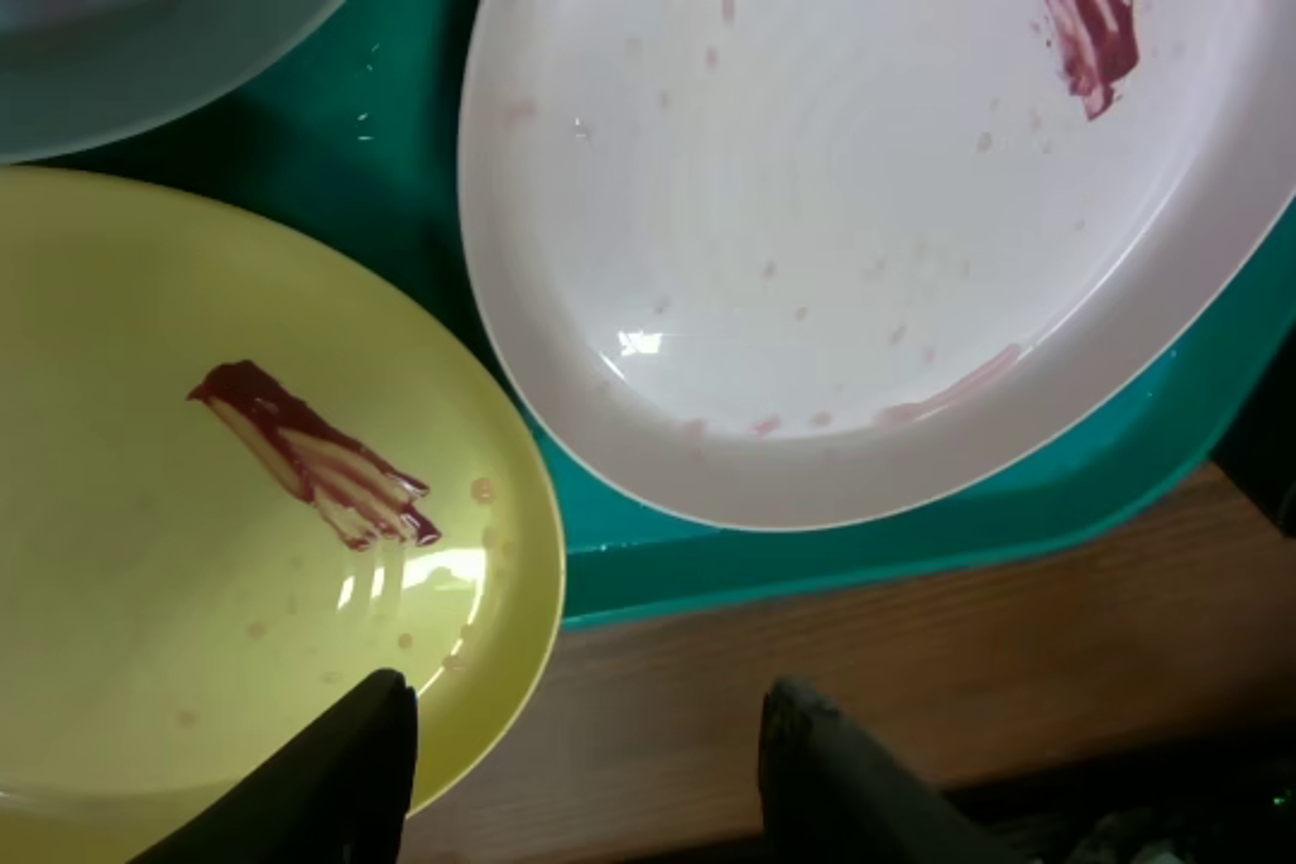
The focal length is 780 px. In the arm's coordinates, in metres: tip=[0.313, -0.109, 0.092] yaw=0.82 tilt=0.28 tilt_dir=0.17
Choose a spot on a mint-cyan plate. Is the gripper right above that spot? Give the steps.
Mint-cyan plate: at (58, 58)
Spot straight below the gripper: (501, 382)
Error right in the image ~ -0.063 m
Error up in the image ~ 0.060 m
Image right, in the arm's axes = (cos(yaw), sin(yaw)) = (cos(0.82), sin(0.82)) = (0.682, 0.731)
Image up, in the arm's axes = (-sin(yaw), cos(yaw)) = (-0.731, 0.682)
Move = error right * image right + error up * image up = -0.063 * (0.682, 0.731) + 0.060 * (-0.731, 0.682) = (-0.087, -0.005) m
New position = tip + move = (0.313, -0.109) + (-0.087, -0.005) = (0.226, -0.114) m
Distance to move = sqrt((-0.087)**2 + (-0.005)**2) = 0.087 m
Lined up (within 0.02 m)? 0.087 >= 0.02, so no
